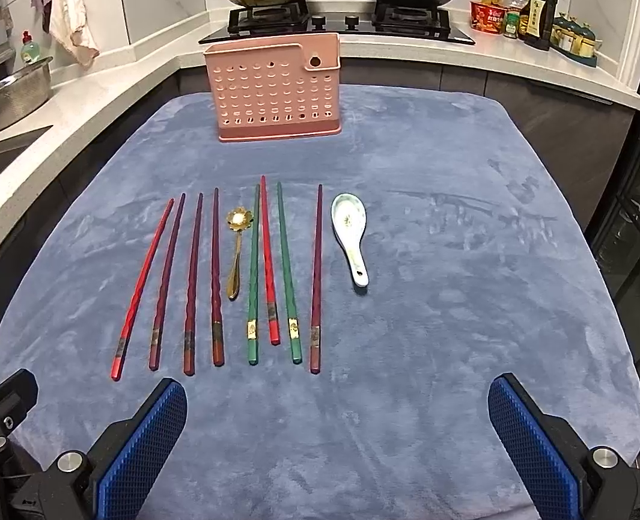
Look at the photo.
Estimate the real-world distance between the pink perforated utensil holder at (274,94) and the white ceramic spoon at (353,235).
Around 0.255 metres.
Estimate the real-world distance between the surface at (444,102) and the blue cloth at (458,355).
Around 0.521 metres.
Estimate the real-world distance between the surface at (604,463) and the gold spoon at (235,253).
Around 0.352 metres.
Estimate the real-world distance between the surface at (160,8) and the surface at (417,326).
Around 1.181 metres.
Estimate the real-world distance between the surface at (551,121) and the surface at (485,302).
Around 0.837 metres.
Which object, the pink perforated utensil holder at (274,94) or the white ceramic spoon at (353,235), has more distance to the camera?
Looks like the pink perforated utensil holder.
